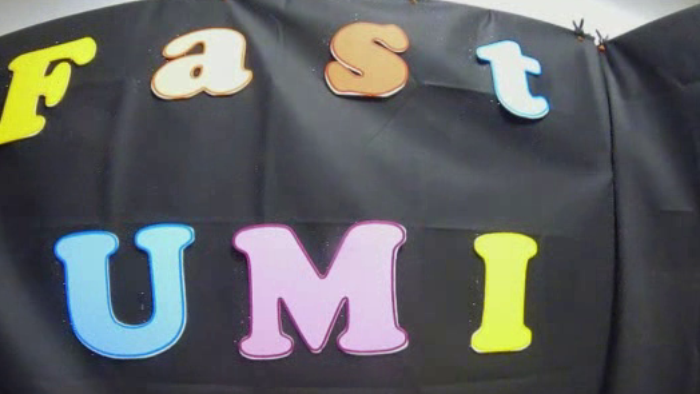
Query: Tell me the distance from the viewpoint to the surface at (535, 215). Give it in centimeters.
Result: 101.4
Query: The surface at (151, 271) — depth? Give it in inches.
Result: 33.0
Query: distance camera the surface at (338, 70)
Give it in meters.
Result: 1.033
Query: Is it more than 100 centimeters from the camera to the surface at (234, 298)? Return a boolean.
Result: False
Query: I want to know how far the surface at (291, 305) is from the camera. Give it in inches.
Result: 34.1
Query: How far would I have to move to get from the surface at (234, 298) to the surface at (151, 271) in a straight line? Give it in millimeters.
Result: 191
